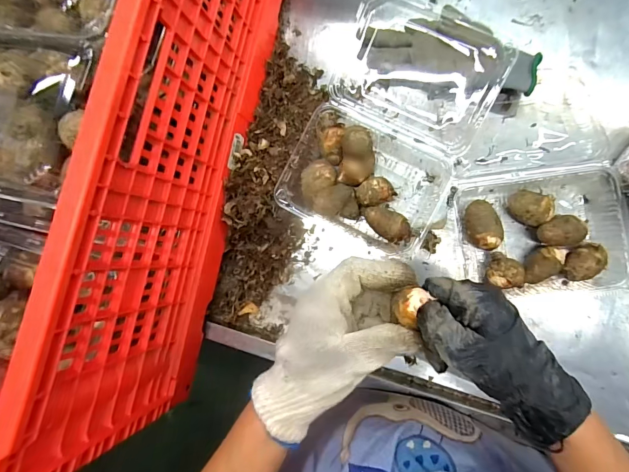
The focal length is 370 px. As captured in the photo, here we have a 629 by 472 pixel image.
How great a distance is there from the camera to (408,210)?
0.446 m

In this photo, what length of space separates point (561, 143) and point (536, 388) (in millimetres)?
287

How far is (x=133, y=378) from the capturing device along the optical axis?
14.84 inches

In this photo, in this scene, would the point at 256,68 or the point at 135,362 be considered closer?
the point at 135,362

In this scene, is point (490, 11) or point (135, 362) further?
point (490, 11)

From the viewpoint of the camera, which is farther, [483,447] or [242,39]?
[242,39]

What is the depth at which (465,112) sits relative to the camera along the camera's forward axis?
1.352 feet

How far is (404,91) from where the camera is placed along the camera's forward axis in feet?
1.474

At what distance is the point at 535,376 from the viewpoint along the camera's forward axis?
240 millimetres

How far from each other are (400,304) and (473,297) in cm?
5.0

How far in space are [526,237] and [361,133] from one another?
0.232 meters

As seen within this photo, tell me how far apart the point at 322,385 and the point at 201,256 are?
0.234 meters

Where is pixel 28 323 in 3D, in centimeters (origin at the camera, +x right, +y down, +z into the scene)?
(-17.7, 5.3, 25.9)

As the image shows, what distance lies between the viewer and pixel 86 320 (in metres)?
0.306

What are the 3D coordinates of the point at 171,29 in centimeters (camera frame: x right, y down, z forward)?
(-11.7, -17.1, 31.1)

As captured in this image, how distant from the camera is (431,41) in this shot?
0.427 meters

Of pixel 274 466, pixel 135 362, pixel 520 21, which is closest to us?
pixel 274 466

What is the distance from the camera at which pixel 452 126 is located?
42.7cm

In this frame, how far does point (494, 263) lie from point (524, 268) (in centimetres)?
3.6

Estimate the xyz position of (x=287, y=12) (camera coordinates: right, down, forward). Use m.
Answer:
(-0.034, -0.301, 0.487)

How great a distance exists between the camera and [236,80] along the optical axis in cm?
42.9

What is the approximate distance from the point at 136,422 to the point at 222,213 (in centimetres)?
21.8

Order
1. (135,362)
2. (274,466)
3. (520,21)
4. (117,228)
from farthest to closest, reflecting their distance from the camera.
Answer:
(520,21), (135,362), (117,228), (274,466)
